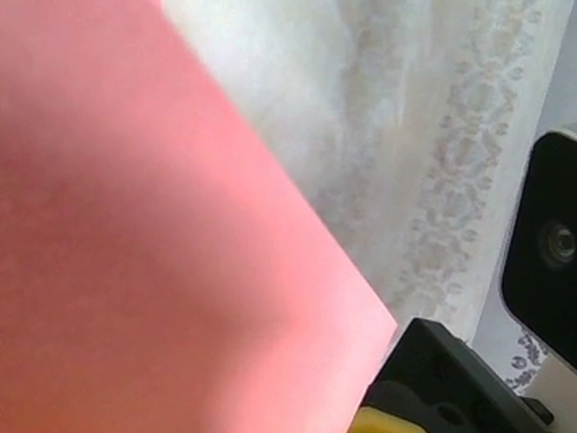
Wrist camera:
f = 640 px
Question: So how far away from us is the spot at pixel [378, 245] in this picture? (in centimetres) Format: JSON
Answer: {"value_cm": 23.5}

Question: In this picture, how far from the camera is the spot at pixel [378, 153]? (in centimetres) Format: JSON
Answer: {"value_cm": 20.8}

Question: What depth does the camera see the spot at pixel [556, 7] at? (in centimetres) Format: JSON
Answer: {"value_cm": 53.1}

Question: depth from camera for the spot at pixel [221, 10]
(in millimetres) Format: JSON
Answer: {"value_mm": 108}

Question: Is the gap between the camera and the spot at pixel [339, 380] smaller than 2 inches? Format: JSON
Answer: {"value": false}

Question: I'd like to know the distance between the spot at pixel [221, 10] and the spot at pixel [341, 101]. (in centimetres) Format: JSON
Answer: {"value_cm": 6.4}

